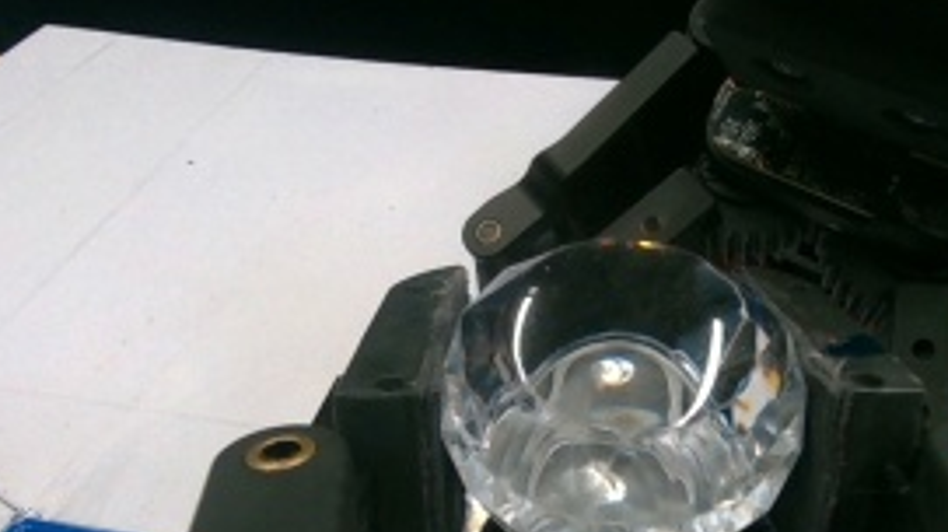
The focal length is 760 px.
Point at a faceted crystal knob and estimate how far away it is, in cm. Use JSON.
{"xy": [617, 306], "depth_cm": 8.9}
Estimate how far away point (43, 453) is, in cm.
25.3
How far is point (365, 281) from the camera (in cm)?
31.5
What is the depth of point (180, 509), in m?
0.239
